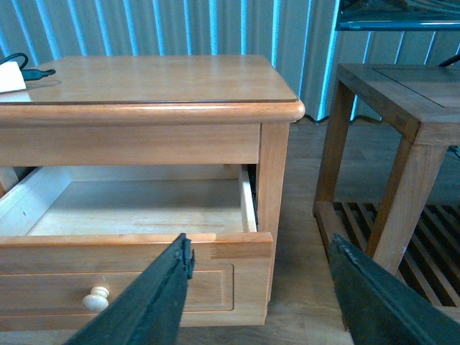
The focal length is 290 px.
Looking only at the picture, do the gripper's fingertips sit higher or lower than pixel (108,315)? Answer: higher
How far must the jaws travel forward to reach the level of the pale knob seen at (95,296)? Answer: approximately 12.0 cm
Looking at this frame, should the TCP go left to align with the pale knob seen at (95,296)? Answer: yes
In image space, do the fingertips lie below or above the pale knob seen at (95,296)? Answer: above
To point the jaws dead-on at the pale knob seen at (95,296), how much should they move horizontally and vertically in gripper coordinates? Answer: left by 15.1 cm, down by 19.1 cm
